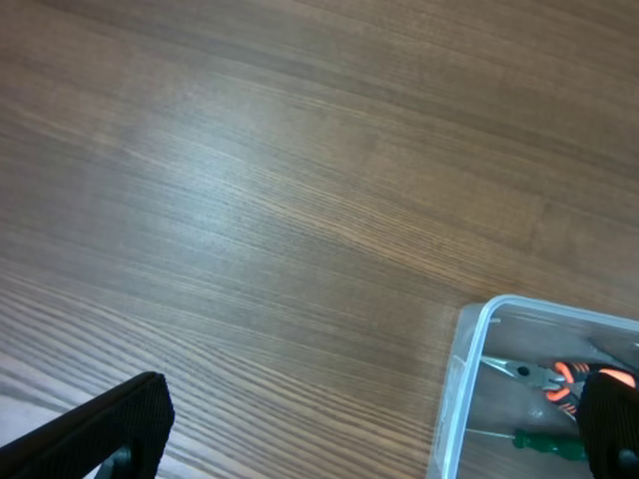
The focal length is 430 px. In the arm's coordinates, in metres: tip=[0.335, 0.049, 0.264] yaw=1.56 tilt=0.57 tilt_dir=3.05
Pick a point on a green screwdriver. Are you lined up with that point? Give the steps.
Green screwdriver: at (566, 446)
Where the gripper would land: (361, 316)
Error right in the image ≈ 0.177 m
Error up in the image ≈ -0.109 m
Image right, in the arm's axes = (cos(yaw), sin(yaw)) = (cos(1.56), sin(1.56)) = (0.011, 1.000)
Image up, in the arm's axes = (-sin(yaw), cos(yaw)) = (-1.000, 0.011)
Move = error right × image right + error up × image up = 0.177 × (0.011, 1.000) + (-0.109) × (-1.000, 0.011) = (0.111, 0.176) m
Goal = tip + move = (0.335, 0.049) + (0.111, 0.176) = (0.446, 0.225) m
Distance to move = √(0.111² + 0.176²) = 0.208 m
Lined up (within 0.02 m)? 0.208 ≥ 0.02, so no
